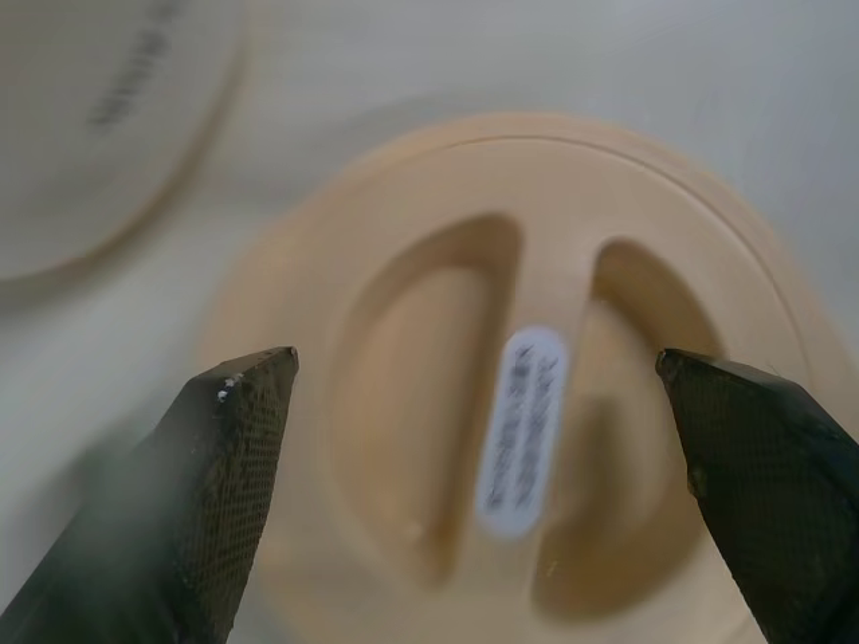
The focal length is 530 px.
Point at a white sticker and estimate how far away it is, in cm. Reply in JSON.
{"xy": [532, 372], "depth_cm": 9.6}
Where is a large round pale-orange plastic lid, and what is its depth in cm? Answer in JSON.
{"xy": [478, 294], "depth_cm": 11.2}
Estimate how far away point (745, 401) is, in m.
0.074
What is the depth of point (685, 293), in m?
0.106
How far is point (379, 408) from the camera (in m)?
0.109
